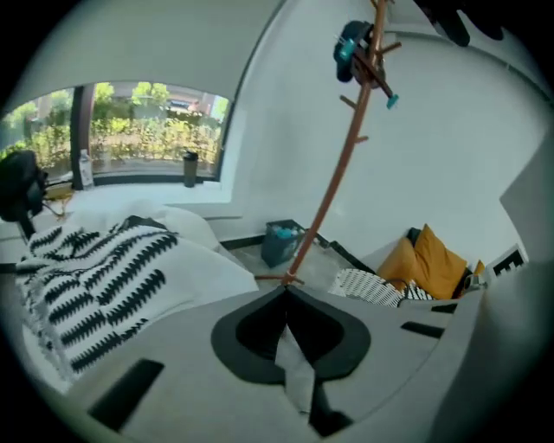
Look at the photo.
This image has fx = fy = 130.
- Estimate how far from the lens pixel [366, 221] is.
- Approx. 41.9 inches
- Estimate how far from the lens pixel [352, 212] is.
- Approx. 45.1 inches
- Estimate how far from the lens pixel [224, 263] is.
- Approx. 14.3 inches
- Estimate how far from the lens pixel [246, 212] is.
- Approx. 31.6 inches
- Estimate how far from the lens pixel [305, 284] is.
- Approx. 33.0 inches
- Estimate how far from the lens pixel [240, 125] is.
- Approx. 21.8 inches
